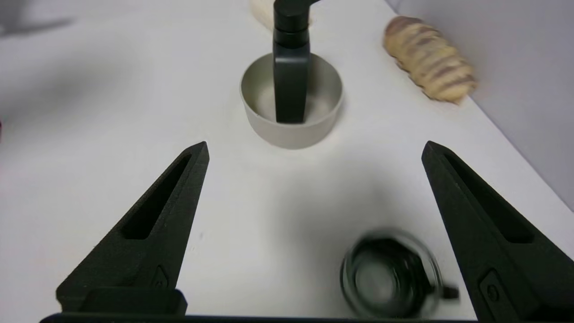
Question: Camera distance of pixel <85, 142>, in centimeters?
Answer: Around 34.5 cm.

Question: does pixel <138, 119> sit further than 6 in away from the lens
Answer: yes

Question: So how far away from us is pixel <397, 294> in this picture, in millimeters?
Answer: That's 266 mm.

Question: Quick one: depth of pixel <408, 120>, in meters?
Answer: Somewhere near 0.407 m.

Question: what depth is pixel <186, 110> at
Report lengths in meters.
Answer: 0.385 m, roughly.

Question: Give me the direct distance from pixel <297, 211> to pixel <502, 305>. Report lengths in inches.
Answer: 9.8 in or so.

